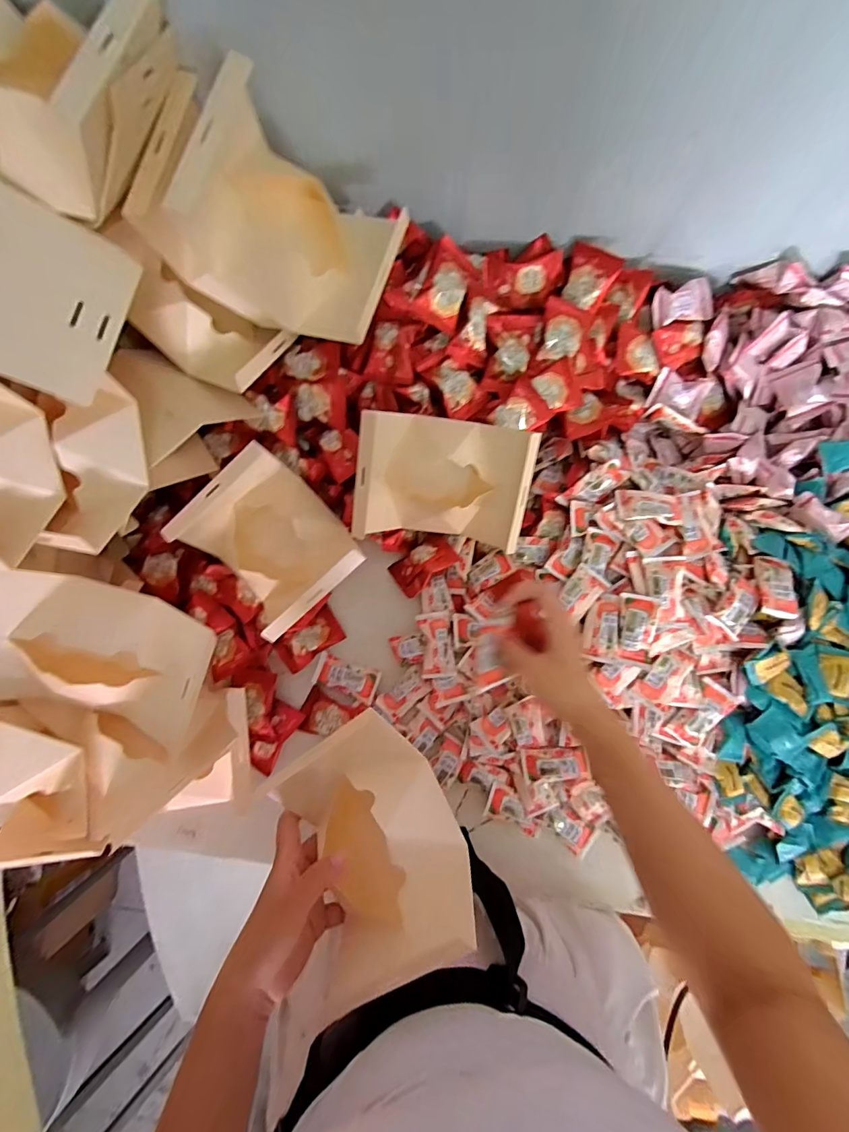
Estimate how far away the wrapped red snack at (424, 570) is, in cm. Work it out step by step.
Edges: (396, 585), (451, 544)
Real size ≈ 8.3 cm
Size in the image = √((451 - 396)² + (585 - 544)²) = 69 px
Focal length ≈ 450 px
Depth = focal length × real size / size in the image = 450 × 8.3 / 69 = 54.1 cm
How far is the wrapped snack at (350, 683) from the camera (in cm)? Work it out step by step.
Edges: (316, 671), (375, 696)
Real size ≈ 7.6 cm
Size in the image = √((375 - 316)² + (696 - 671)²) = 64 px
Depth = focal length × real size / size in the image = 450 × 7.6 / 64 = 53.4 cm
